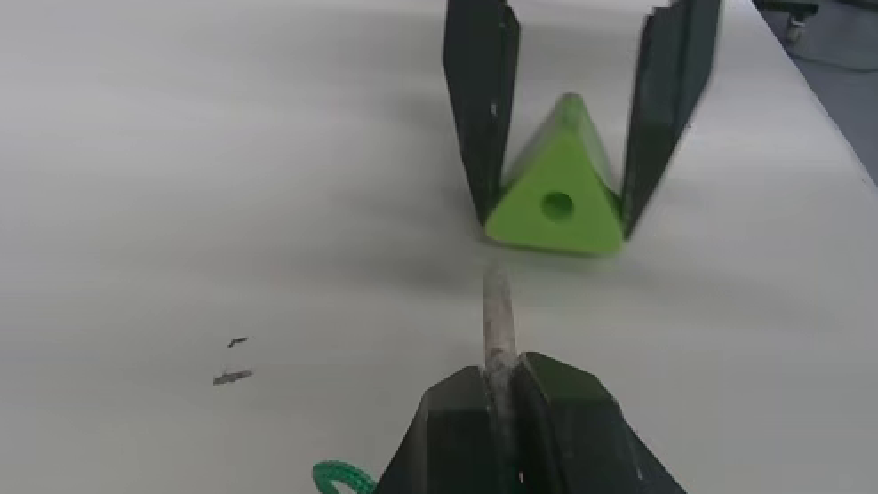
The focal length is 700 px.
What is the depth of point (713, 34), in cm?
15.3
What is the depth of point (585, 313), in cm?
15.8
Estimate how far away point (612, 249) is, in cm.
16.9
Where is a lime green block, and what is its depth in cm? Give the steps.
Location: (557, 205)
Opposite edges: (519, 159), (615, 207)
Span in pixels = √((615 − 519)² + (207 − 159)²) = 107 px
True span ≈ 2.5 cm
Depth = focal length × true span / span in pixels = 700 × 2.5 / 107 = 16.4 cm
